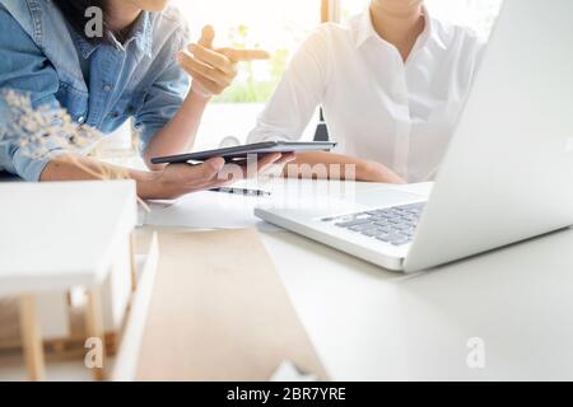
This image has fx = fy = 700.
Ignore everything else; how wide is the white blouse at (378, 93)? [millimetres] 399 mm
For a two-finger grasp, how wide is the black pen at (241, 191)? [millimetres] 9 mm
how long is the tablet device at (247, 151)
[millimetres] 223 mm
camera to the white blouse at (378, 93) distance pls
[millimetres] 1378 mm
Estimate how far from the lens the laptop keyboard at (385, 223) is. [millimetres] 812 mm
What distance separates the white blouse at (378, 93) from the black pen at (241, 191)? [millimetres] 451 mm
